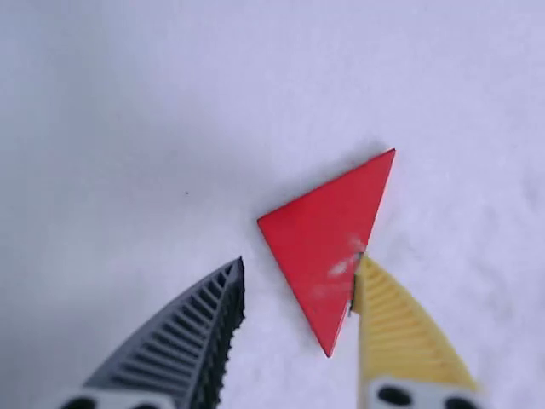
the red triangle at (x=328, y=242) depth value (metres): 0.168
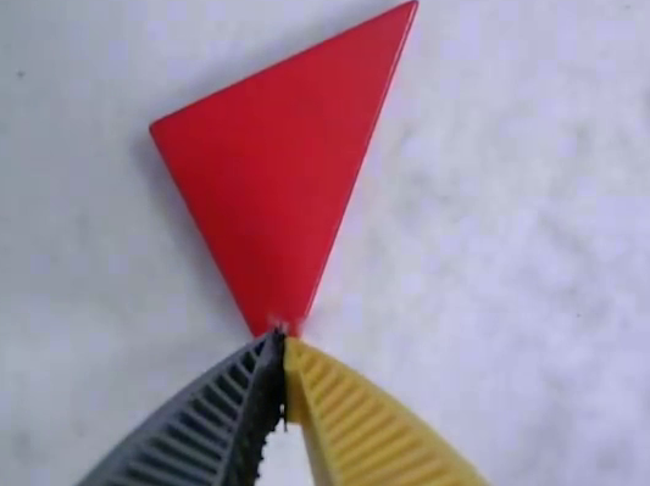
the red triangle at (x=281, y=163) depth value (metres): 0.125
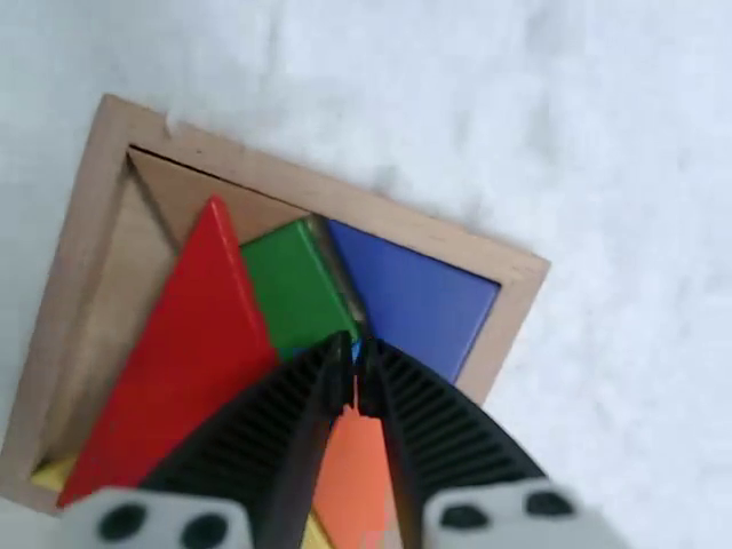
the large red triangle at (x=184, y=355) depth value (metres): 0.131
